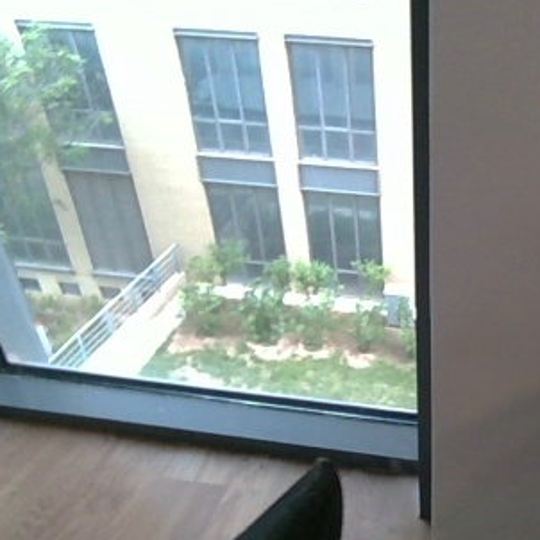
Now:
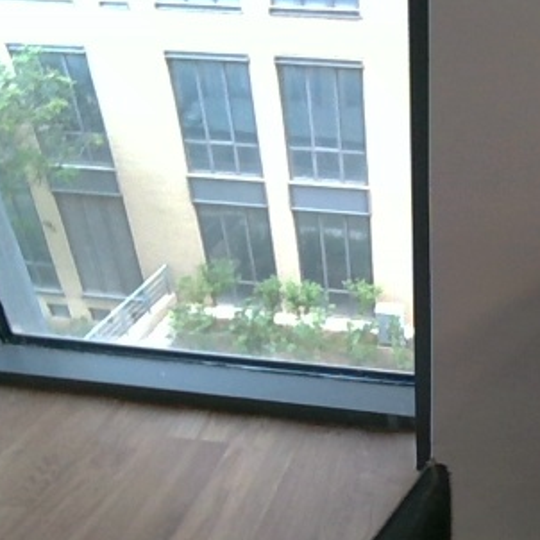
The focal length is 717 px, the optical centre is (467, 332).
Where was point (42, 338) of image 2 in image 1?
[38, 368]
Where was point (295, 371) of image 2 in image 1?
[296, 407]
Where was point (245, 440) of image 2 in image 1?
[245, 483]
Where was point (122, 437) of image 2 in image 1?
[119, 477]
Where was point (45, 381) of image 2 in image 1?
[41, 415]
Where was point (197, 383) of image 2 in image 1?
[196, 419]
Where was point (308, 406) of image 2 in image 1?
[309, 447]
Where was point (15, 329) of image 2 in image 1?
[10, 359]
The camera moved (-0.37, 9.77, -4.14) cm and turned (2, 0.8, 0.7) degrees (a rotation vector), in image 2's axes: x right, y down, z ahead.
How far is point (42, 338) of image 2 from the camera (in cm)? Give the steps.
Same point in image 1: (38, 368)
Lens distortion: too large to triangulate
Estimated depth ≈ 118.4 cm
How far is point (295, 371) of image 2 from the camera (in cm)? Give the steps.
Same point in image 1: (296, 407)
Lens distortion: small
Corrected for the turn = (296, 407) rotated by (-2, -0.8, -0.7) degrees = (286, 435)
Parallax in y = 435 - 371 = 64 px
Pixels from centre = 435 - 332 = 103 px
Depth = (focal length · move down - pixels from centre · move ahead) / parallax = (717 · 9.77 - 103 · (-4.14)) / 64 = (7005.09 - (-426.42)) / 64 = 7431.51 / 64 = 116.1 cm
